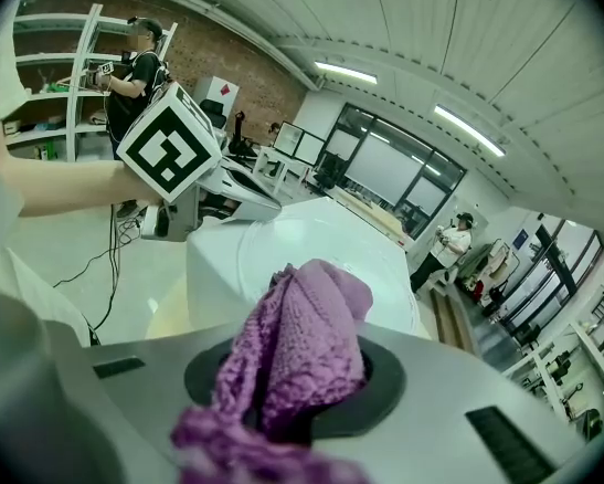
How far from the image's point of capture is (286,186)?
3639 mm

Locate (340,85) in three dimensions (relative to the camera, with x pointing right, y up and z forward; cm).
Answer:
(104.0, 404.9, 326.0)

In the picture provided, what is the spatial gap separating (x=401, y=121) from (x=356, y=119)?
46.56 inches

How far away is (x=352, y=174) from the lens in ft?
14.031

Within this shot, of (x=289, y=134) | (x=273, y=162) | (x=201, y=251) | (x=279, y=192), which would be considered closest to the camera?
(x=201, y=251)

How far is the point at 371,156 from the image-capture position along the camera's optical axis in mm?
3890

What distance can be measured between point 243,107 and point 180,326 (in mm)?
4123

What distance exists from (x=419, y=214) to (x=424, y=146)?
172.0 cm

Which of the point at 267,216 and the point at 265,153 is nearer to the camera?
the point at 267,216

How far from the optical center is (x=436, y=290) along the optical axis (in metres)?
3.030

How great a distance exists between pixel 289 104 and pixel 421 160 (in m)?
3.741

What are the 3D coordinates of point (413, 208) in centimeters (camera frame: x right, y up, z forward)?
(286.6, 83.2, 377.4)

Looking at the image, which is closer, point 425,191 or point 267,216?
point 267,216

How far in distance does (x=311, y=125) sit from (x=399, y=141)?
8.003 feet

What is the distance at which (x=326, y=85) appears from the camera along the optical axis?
345.6cm

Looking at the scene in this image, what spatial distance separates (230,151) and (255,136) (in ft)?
3.758

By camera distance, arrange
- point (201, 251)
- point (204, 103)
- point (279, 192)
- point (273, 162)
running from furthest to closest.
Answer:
1. point (273, 162)
2. point (279, 192)
3. point (204, 103)
4. point (201, 251)

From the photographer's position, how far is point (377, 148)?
12.298 feet

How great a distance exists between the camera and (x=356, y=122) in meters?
3.718

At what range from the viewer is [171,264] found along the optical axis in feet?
3.909

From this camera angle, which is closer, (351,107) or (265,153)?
(265,153)

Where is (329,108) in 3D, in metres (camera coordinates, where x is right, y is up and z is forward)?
(0.788, 3.667, 3.788)

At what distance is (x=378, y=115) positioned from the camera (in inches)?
133.12
